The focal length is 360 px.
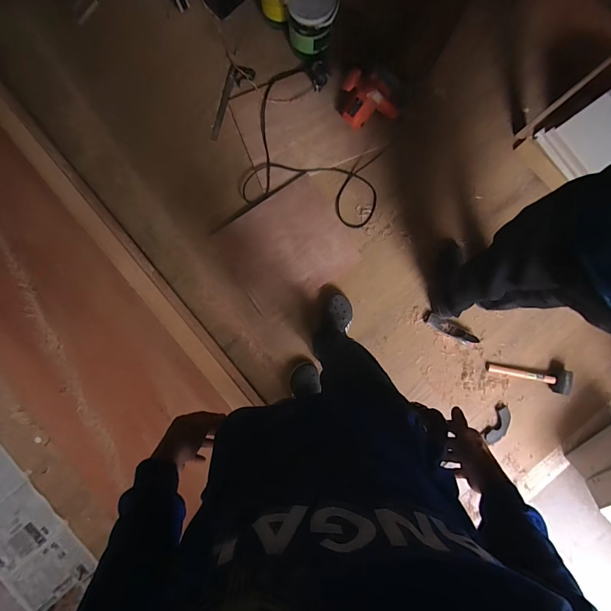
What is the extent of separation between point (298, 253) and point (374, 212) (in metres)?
0.346

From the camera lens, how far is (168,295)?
4.630ft

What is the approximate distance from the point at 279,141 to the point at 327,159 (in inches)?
8.08

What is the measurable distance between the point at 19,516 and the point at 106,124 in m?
1.602

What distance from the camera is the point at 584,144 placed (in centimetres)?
127.8

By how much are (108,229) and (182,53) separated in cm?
75.0

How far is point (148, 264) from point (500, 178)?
4.668 ft

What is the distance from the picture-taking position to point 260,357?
1434 millimetres

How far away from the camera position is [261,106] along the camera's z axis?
1.399 meters

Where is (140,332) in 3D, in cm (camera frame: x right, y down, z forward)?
(-64.1, 10.7, 139.7)

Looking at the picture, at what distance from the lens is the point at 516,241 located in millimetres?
818

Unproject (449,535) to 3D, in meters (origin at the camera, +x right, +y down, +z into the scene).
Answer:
(0.108, 0.173, 0.269)

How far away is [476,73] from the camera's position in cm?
133.6

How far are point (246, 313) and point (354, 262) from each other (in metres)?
0.476

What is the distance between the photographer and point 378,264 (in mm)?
1423

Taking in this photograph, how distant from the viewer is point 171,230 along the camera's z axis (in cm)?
141.8

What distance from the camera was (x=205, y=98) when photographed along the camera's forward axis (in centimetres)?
141.3

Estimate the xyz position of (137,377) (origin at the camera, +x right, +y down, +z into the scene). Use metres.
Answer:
(-0.661, 0.283, 1.415)
